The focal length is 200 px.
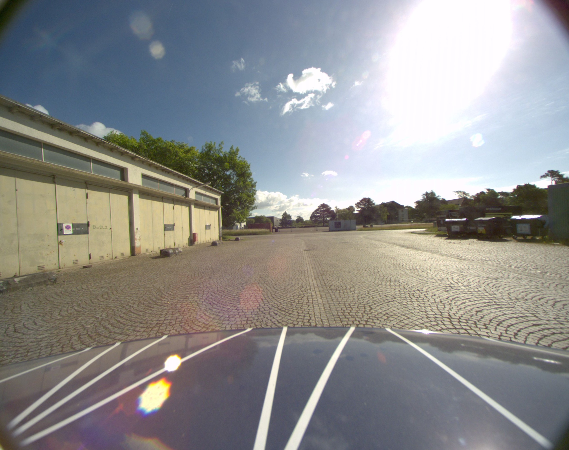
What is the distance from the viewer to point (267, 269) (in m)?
7.84

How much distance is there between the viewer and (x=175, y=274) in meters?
7.23

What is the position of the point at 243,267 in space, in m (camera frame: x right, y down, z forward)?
(-1.77, 1.65, 8.29)

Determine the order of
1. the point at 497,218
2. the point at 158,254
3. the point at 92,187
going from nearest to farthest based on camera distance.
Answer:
1. the point at 92,187
2. the point at 158,254
3. the point at 497,218

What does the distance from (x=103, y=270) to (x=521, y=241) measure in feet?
73.5

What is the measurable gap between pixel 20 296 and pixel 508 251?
690 inches

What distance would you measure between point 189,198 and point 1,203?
10573mm

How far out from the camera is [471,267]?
6995mm

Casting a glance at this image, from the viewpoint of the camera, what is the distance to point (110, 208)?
388 inches

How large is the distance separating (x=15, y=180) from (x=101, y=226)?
314 cm

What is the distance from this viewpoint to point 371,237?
21379 mm

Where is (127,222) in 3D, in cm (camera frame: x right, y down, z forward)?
(-852, -25, 1075)

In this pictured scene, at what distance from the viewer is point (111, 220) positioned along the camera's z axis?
986 centimetres

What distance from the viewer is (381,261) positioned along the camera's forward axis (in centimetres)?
829

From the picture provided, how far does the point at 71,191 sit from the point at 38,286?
4839mm

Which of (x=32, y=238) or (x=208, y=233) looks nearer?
(x=32, y=238)

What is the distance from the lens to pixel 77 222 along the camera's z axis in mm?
8371

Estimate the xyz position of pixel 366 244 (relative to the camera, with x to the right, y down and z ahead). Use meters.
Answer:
(6.11, 1.29, 15.11)

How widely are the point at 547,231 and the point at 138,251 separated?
22.4m

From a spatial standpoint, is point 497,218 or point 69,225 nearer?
point 69,225

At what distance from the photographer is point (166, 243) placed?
13.8m

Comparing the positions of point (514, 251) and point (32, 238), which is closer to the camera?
point (32, 238)

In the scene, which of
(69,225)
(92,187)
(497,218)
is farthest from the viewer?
(497,218)
